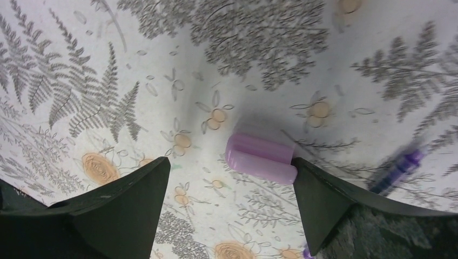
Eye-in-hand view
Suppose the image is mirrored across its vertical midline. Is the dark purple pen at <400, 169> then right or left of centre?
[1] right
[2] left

2

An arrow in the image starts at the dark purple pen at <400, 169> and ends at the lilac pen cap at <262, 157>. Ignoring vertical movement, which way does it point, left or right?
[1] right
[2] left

2

